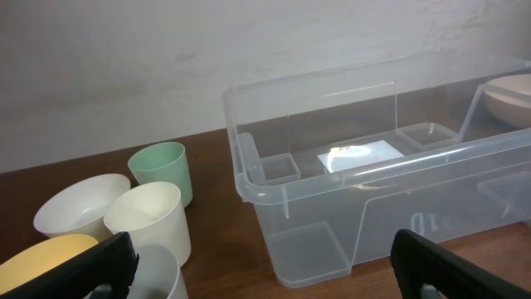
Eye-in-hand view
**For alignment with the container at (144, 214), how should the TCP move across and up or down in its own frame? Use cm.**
The gripper should go 14.3 cm to the left and 13.4 cm down.

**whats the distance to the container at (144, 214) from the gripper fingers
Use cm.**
26.5 cm, roughly.

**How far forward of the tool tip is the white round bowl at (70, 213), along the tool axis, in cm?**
24.4 cm along the approach axis.

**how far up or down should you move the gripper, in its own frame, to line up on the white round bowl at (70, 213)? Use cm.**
You'd move 18.6 cm down.

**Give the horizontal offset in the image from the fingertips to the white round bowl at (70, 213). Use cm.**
I'd say 29.1 cm to the left.

